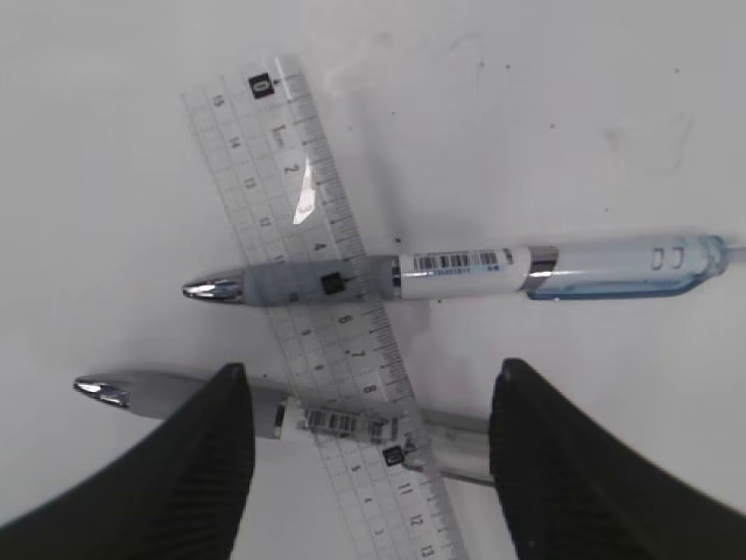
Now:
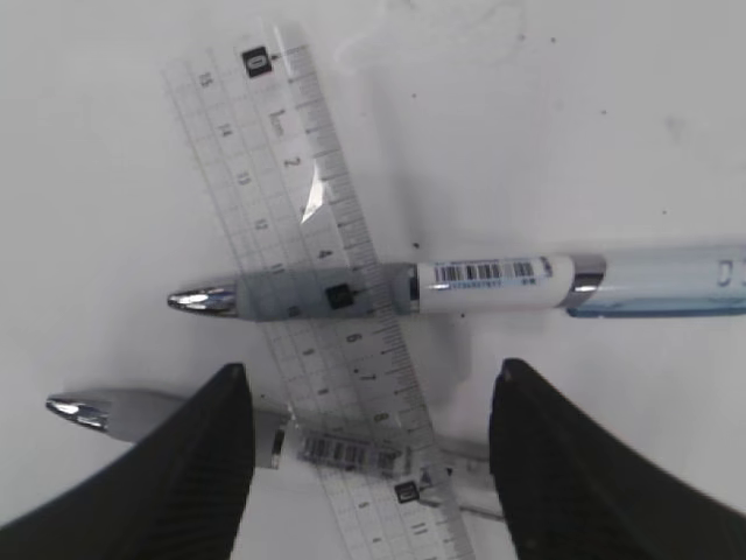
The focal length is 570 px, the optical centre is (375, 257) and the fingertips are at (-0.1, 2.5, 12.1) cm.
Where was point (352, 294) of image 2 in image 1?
[343, 281]
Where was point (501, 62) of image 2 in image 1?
[465, 85]
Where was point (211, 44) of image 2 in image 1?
[223, 72]
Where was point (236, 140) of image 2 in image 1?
[243, 151]
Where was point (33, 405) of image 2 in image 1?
[61, 386]
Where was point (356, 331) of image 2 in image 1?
[347, 313]
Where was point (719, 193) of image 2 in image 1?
[653, 191]
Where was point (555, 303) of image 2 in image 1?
[516, 287]
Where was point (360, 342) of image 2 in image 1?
[351, 323]
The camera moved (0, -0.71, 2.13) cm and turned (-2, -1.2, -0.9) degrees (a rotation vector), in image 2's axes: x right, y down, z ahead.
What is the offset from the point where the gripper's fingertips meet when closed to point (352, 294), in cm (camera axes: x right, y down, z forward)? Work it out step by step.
In image 1: (343, 281)
Lens distortion: small
With the camera's turn undone = (343, 281) rotated by (2, 1.2, 0.9) degrees = (355, 261)
Parallax in y = 261 − 294 = -33 px
Pixels from centre = 261 − 257 = 4 px
Depth = (focal length × move down − pixels from centre × move ahead) ÷ parallax = (570 × (-0.71) − 4 × 2.13) ÷ (-33) = (-404.7 − 8.52) ÷ (-33) = -413.22 ÷ (-33) = 12.5 cm
Right of the camera = (x − centre x) × depth ÷ focal length = (352 − 375) × 12.5 ÷ 570 = -0.5 cm
Down from the camera = (y − centre y) × depth ÷ focal length = (294 − 257) × 12.5 ÷ 570 = 0.8 cm
From the fingertips = (right, down, depth) − fingertips = (-0.5, 0.8, 12.5) − (-0.1, 2.5, 12.1) = (-0.4, -1.7, 0.4) cm
Would the fingertips close on that exact spot? maybe
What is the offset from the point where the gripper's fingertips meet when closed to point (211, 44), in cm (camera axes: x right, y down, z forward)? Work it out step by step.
In image 1: (223, 72)
Lens distortion: small
With the camera's turn undone = (223, 72) rotated by (2, 1.2, 0.9) degrees = (237, 49)
Parallax in x = 237 − 211 = 26 px
Pixels from centre = 237 − 375 = -138 px
Depth = (focal length × move right − pixels from centre × move ahead) ÷ parallax = (570 × 0 − (-138) × 2.13) ÷ 26 = (0 − (-293.94)) ÷ 26 = 293.94 ÷ 26 = 11.3 cm
Right of the camera = (x − centre x) × depth ÷ focal length = (211 − 375) × 11.3 ÷ 570 = -3.3 cm
Down from the camera = (y − centre y) × depth ÷ focal length = (44 − 257) × 11.3 ÷ 570 = -4.2 cm
From the fingertips = (right, down, depth) − fingertips = (-3.3, -4.2, 11.3) − (-0.1, 2.5, 12.1) = (-3.2, -6.7, -0.8) cm
Would the fingertips close on that exact spot? no
